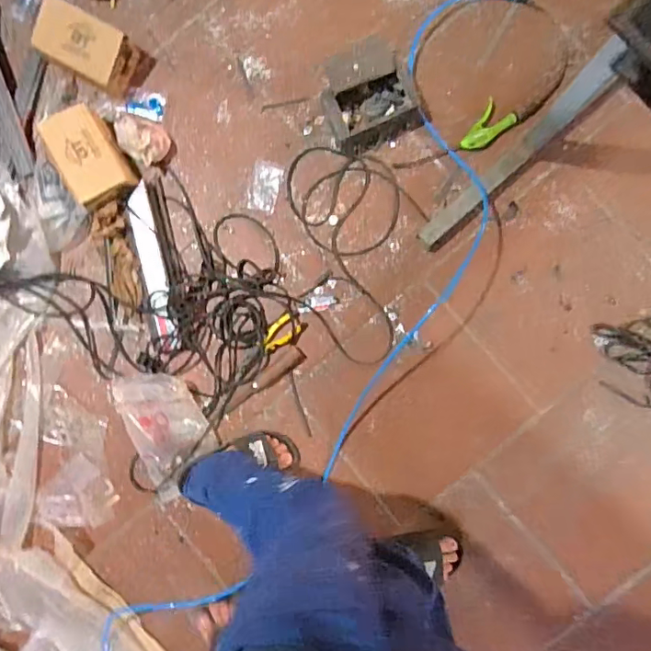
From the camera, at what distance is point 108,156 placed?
1163mm

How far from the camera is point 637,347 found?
1.17m

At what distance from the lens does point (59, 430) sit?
119.3 centimetres

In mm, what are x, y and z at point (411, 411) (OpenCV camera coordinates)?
(195, 196, 1206)

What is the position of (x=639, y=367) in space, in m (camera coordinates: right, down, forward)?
(0.684, 0.092, 1.176)

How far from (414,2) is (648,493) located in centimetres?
119.7

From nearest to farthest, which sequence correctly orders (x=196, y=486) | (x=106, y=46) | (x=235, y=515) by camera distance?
(x=235, y=515)
(x=196, y=486)
(x=106, y=46)

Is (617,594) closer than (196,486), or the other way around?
(196,486)

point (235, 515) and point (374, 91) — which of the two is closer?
point (235, 515)

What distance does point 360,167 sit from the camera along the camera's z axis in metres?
1.20

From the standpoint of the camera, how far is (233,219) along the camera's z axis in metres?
1.22

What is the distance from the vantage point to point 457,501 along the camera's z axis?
3.923 ft

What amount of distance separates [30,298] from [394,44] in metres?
1.01

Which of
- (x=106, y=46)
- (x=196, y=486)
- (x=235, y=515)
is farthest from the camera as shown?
(x=106, y=46)

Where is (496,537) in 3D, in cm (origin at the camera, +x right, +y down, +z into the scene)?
(38.0, 47.4, 118.2)

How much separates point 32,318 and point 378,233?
32.28 inches

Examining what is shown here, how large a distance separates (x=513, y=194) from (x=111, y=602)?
4.220 feet

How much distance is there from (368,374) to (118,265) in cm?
61.2

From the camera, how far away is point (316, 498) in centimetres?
76.8

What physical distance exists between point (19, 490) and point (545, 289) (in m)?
1.27

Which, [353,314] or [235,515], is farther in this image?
[353,314]

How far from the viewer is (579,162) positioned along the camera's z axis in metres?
1.18

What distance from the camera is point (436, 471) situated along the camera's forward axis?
120.9cm
